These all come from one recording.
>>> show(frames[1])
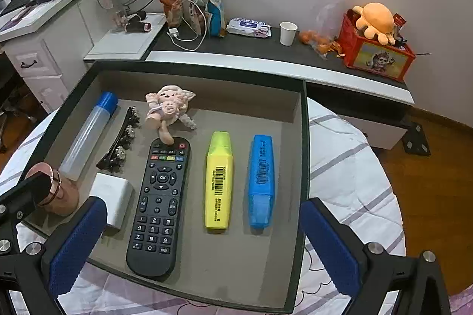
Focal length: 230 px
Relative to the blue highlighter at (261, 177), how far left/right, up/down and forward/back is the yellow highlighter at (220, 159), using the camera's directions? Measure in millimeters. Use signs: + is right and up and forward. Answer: -40, 18, 13
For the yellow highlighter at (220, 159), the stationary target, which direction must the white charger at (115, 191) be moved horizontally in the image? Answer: right
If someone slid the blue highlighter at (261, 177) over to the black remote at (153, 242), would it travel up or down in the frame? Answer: down
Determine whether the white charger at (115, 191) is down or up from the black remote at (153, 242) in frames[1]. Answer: up
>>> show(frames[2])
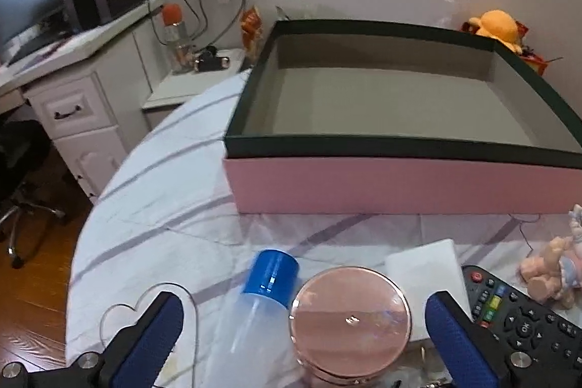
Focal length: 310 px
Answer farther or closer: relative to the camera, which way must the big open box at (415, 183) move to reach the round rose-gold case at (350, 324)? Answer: closer
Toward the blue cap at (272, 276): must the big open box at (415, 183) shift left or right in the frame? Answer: left
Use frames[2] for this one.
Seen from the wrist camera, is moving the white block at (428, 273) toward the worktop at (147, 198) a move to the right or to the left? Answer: left
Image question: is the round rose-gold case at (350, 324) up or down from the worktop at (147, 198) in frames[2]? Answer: down
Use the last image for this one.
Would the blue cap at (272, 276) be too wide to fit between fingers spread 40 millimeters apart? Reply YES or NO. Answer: NO
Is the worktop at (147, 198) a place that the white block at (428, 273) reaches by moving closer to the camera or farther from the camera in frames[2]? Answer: farther
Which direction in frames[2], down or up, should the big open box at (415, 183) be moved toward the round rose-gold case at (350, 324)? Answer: down
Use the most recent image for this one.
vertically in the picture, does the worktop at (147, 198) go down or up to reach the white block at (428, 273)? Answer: down
